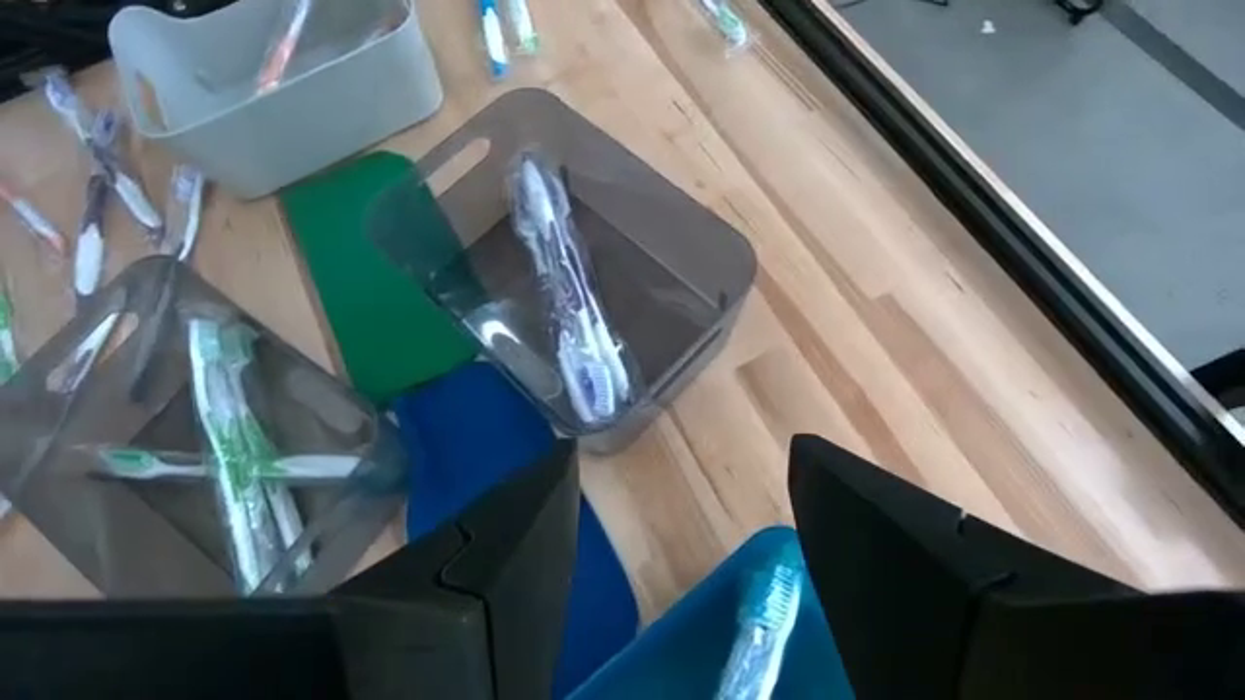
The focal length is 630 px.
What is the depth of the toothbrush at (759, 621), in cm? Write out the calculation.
Physical span ≈ 2.4 cm
Edges: (737, 616), (790, 630)
Span in pixels = √((790 - 737)² + (630 - 616)²) = 55 px
Depth = focal length · physical span / span in pixels = 630 · 2.4 / 55 = 27.5 cm
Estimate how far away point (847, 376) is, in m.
0.38
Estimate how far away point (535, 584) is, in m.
0.07
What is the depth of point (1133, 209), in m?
1.36
